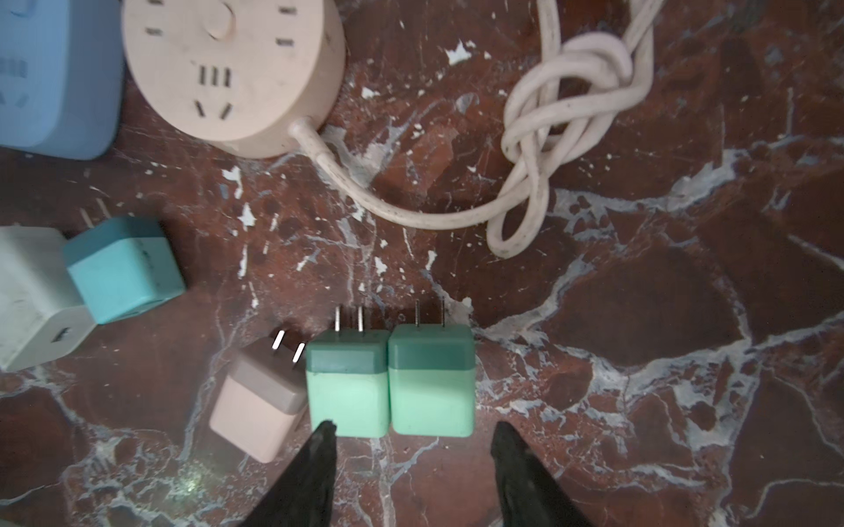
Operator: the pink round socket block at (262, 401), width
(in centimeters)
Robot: 4.2 cm
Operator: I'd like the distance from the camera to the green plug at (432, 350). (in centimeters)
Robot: Around 14.0 cm.
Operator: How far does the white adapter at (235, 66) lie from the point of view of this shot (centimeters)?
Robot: I'd estimate 13.7 cm.
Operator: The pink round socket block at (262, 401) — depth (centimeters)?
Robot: Looks like 15.0 cm.
